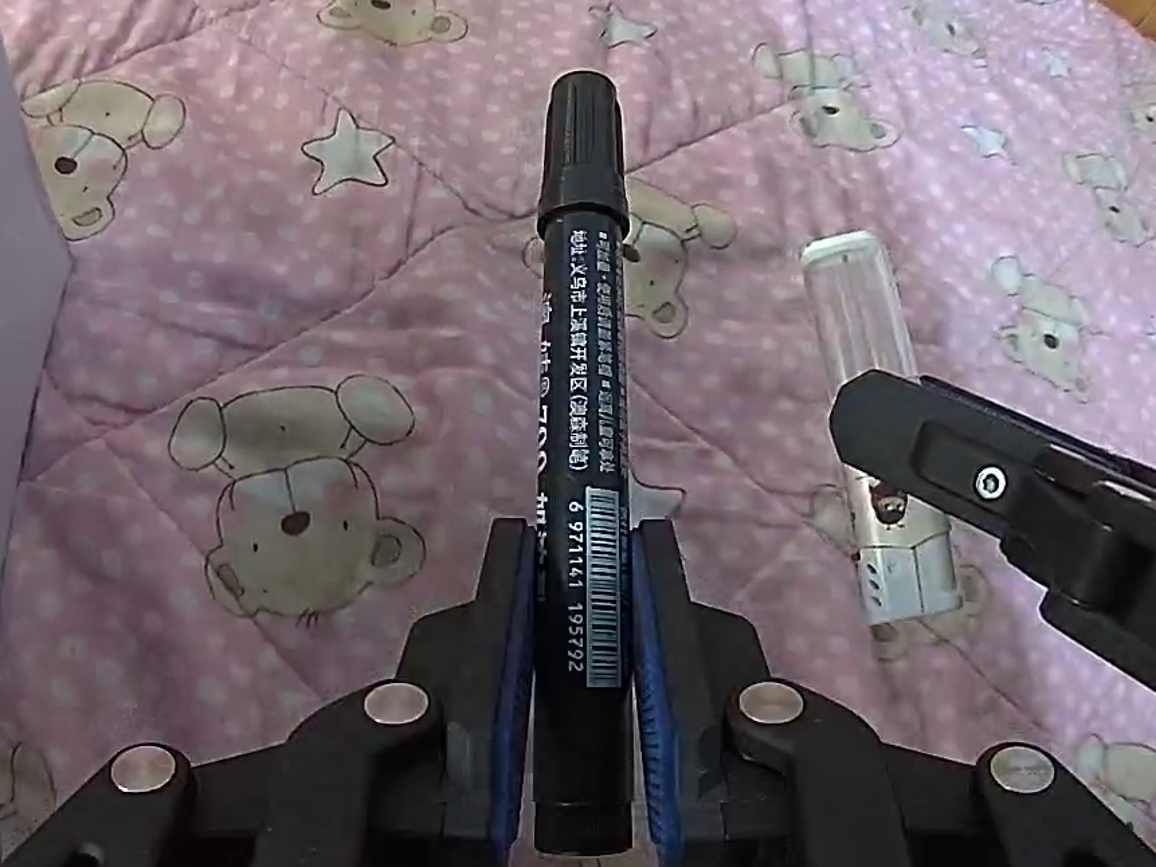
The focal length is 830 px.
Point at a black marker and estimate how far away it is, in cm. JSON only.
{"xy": [579, 360], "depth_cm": 12.8}
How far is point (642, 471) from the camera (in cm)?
21.0
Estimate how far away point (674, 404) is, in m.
0.22
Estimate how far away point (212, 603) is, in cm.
16.5
